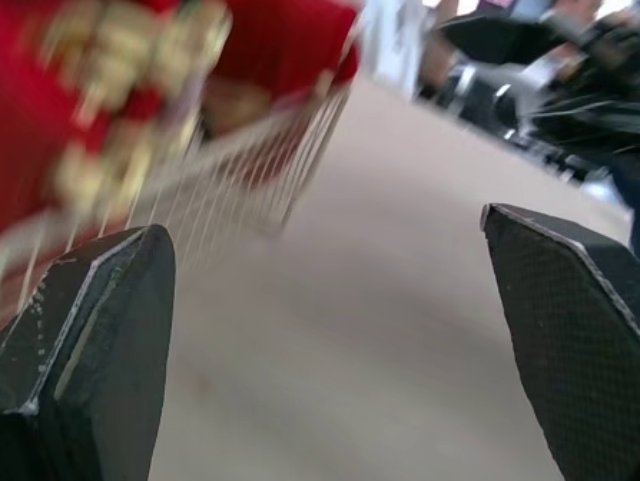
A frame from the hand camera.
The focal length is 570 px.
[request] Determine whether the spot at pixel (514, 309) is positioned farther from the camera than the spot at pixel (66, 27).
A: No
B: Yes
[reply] A
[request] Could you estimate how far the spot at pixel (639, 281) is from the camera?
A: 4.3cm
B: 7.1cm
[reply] B
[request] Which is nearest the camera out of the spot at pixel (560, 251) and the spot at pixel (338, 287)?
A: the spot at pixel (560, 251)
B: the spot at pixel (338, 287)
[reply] A
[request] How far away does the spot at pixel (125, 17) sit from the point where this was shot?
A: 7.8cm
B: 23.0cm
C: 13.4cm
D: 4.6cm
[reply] C
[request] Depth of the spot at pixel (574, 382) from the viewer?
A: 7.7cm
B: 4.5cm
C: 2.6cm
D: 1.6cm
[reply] A
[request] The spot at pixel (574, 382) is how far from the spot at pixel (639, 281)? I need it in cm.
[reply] 1.5cm.
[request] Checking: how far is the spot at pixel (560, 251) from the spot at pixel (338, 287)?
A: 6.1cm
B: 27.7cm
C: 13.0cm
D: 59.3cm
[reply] B
